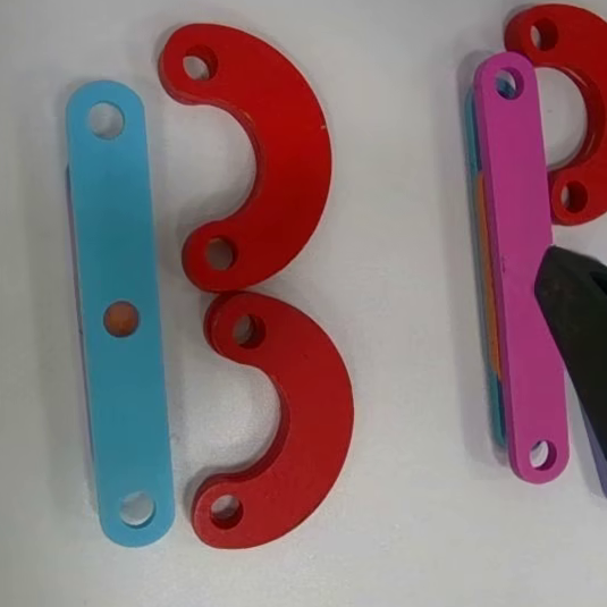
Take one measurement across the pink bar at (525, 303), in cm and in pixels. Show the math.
Real span ≈ 13.0 cm
Endpoints: (502, 54), (543, 483)
Span in pixels = √((543 - 502)² + (483 - 54)²) = 431 px
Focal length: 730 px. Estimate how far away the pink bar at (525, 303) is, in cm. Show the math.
Depth = focal length · real span / span in pixels = 730 · 13.0 / 431 = 22.0 cm
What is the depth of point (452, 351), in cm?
22.7
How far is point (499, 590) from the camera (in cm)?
23.4
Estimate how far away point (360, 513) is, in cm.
22.0
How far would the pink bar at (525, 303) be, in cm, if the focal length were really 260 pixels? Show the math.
Depth = focal length · real span / span in pixels = 260 · 13.0 / 431 = 7.8 cm
